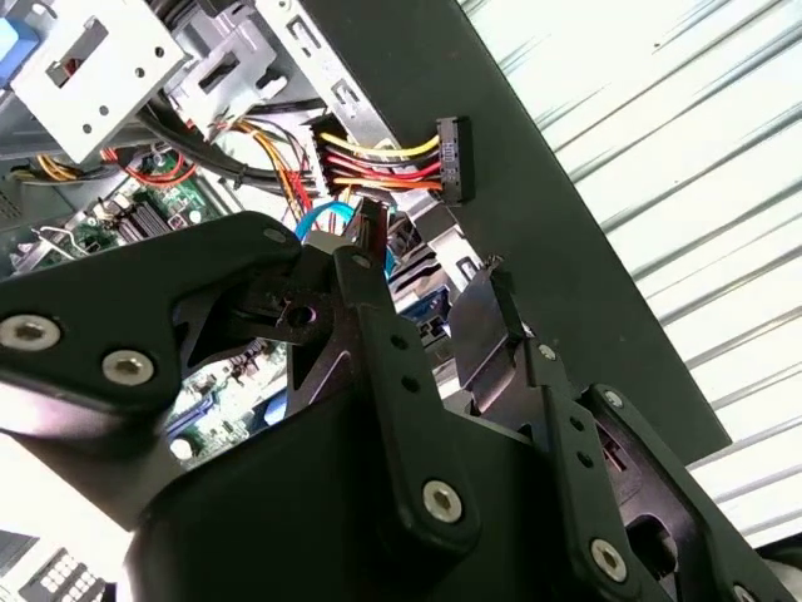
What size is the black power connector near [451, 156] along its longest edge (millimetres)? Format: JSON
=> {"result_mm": 24}
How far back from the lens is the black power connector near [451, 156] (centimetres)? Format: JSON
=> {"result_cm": 13.9}
